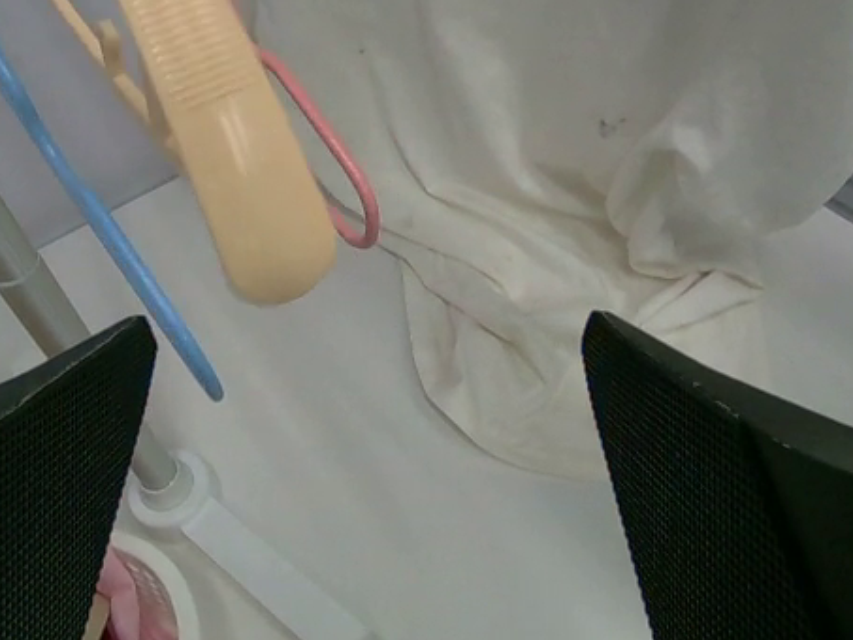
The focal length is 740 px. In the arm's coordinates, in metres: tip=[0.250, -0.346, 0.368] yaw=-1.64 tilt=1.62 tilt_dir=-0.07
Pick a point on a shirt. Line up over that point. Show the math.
Shirt: pixel (575, 32)
Where the gripper would land: below the picture
Error right in the picture ≈ 0.117 m
Error up in the picture ≈ 0.347 m
Picture right, in the arm's axes = (cos(yaw), sin(yaw)) = (cos(-1.64), sin(-1.64)) = (-0.069, -0.998)
Picture up, in the arm's axes = (-sin(yaw), cos(yaw)) = (0.998, -0.069)
Move = error right * picture right + error up * picture up = 0.117 * (-0.069, -0.998) + 0.347 * (0.998, -0.069) = (0.338, -0.141) m
Goal = tip + move = (0.250, -0.346) + (0.338, -0.141) = (0.588, -0.487) m
Length of the move = sqrt(0.338^2 + (-0.141)^2) = 0.366 m
Lined up before moving (within 0.02 m)? 0.366 >= 0.02, so no
